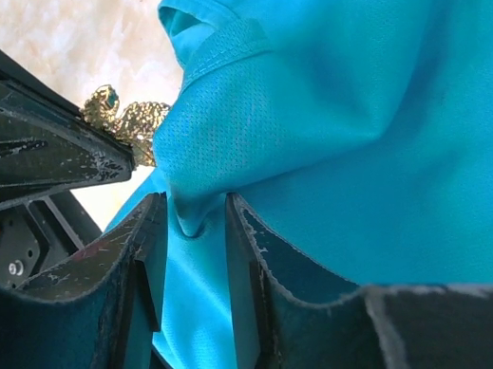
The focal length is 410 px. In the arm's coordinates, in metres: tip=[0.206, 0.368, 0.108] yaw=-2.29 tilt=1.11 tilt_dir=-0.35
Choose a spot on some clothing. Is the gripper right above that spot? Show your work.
Clothing: pixel (387, 36)
Spot straight below the gripper: (193, 200)
Error right in the picture ≈ 0.059 m
Error up in the picture ≈ 0.065 m
Picture right, in the arm's axes = (cos(yaw), sin(yaw)) = (cos(-2.29), sin(-2.29)) = (-0.659, -0.752)
Picture up, in the arm's axes = (-sin(yaw), cos(yaw)) = (0.752, -0.659)
Move = error right × picture right + error up × picture up = 0.059 × (-0.659, -0.752) + 0.065 × (0.752, -0.659) = (0.010, -0.087) m
New position = tip + move = (0.206, 0.368) + (0.010, -0.087) = (0.216, 0.281) m
Distance to move = √(0.010² + (-0.087)²) = 0.088 m
Lined up (within 0.02 m)? 0.088 ≥ 0.02, so no
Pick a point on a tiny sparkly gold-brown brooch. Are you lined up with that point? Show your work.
Tiny sparkly gold-brown brooch: pixel (132, 127)
Spot straight below the gripper: (193, 200)
Error right in the picture ≈ -0.025 m
Error up in the picture ≈ 0.029 m
Picture right, in the arm's axes = (cos(yaw), sin(yaw)) = (cos(-2.29), sin(-2.29)) = (-0.659, -0.752)
Picture up, in the arm's axes = (-sin(yaw), cos(yaw)) = (0.752, -0.659)
Move = error right × picture right + error up × picture up = -0.025 × (-0.659, -0.752) + 0.029 × (0.752, -0.659) = (0.038, 0.000) m
New position = tip + move = (0.206, 0.368) + (0.038, 0.000) = (0.244, 0.368) m
Distance to move = √(0.038² + 0.000²) = 0.038 m
Lined up (within 0.02 m)? 0.038 ≥ 0.02, so no
